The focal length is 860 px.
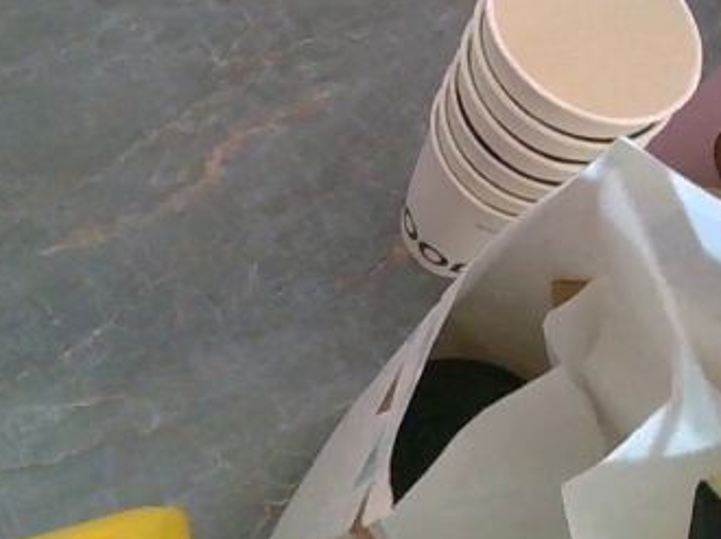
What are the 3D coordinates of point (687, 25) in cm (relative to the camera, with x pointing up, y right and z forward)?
(9.6, 12.9, 32.3)

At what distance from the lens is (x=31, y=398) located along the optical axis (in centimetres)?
41.6

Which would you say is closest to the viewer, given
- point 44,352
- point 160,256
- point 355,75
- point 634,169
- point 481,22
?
point 634,169

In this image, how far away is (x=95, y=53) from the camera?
0.48 metres

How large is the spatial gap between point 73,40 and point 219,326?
18.5 centimetres

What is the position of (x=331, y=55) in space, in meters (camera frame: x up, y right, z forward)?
(0.130, -0.017, 0.516)

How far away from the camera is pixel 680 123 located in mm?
491

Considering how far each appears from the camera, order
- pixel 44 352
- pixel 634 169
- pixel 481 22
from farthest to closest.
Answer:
pixel 44 352 > pixel 481 22 > pixel 634 169

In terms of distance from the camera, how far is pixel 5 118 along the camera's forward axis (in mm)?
460

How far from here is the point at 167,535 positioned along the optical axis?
91 millimetres

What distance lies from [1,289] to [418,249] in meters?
0.21

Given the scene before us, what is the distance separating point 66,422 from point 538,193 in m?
0.24

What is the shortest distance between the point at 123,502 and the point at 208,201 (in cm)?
15.7

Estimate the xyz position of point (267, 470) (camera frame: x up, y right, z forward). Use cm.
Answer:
(-9.6, -4.4, 42.6)

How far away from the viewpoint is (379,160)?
49.8cm

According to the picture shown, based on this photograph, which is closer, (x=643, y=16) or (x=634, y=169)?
(x=634, y=169)

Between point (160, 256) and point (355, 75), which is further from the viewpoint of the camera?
point (355, 75)

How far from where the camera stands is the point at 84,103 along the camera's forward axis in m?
0.47

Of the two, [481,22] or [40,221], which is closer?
[481,22]

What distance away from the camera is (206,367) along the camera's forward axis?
437 mm

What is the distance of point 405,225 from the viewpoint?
47.4 cm

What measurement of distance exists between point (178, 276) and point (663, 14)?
267 millimetres

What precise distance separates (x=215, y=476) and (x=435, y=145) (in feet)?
0.62
